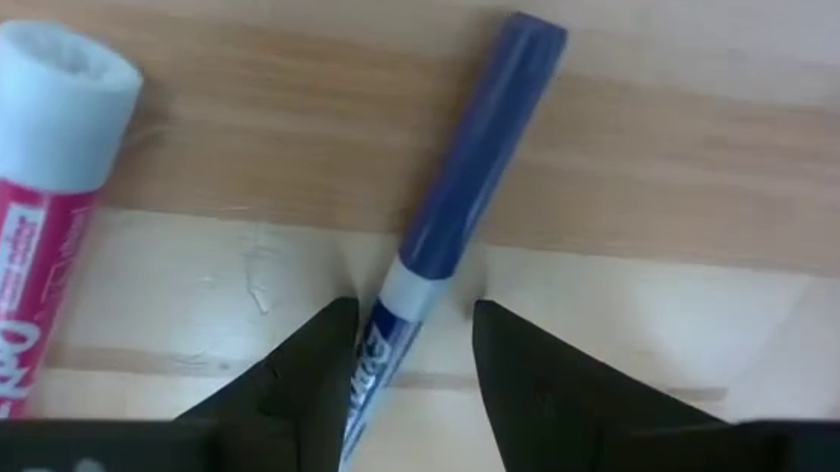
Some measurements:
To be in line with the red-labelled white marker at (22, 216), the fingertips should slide 6.2 cm to the left.
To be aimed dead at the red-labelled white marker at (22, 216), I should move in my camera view up.
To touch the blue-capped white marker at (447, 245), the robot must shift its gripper 0.4 cm to the right, 2.2 cm up and 1.4 cm back.
